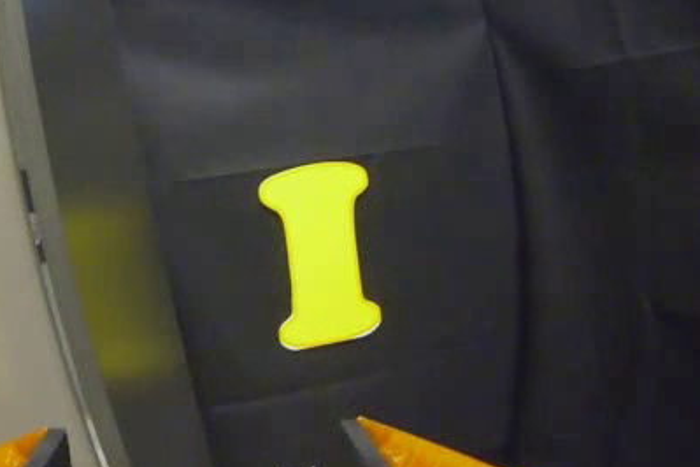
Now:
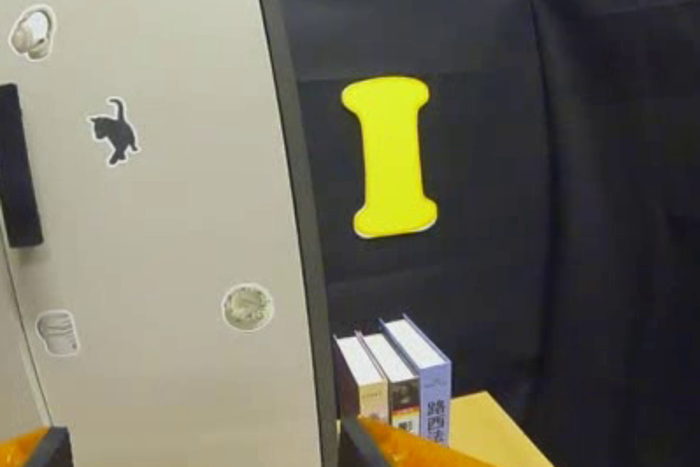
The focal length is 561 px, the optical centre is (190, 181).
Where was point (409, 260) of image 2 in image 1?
[345, 370]
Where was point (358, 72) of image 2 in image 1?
[280, 160]
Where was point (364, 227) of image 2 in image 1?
[290, 339]
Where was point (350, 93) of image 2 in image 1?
[268, 187]
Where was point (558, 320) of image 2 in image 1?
[528, 417]
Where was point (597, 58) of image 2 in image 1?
[575, 122]
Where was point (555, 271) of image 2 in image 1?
[524, 365]
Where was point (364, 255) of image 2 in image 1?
[290, 367]
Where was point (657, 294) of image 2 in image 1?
[639, 398]
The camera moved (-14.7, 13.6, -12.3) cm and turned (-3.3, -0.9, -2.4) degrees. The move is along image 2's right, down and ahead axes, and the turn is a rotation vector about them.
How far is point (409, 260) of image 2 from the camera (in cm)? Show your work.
Match in image 1: (345, 370)
Lens distortion: too large to triangulate
Depth by eye ≈ 93.3 cm
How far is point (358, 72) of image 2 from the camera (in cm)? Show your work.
Match in image 1: (280, 160)
Lens distortion: too large to triangulate
Depth by eye ≈ 91.0 cm
